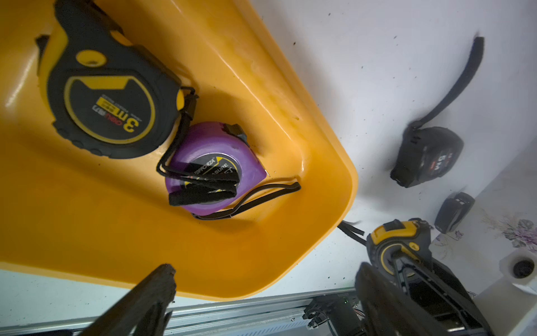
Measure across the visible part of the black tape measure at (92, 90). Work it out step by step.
Actual span ≈ 5.7 cm
Edges: (57, 131), (133, 45)
Apparent span = √((133 − 57)² + (131 − 45)²) = 115 px
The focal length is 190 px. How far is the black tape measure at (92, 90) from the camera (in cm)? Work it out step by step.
Distance = focal length × actual span ÷ apparent span = 190 × 5.7 ÷ 115 = 9.4 cm
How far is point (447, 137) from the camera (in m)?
0.233
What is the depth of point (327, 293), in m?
0.447
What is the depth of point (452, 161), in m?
0.250
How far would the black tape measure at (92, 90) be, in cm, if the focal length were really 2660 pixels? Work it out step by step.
Distance = focal length × actual span ÷ apparent span = 2660 × 5.7 ÷ 115 = 131.8 cm
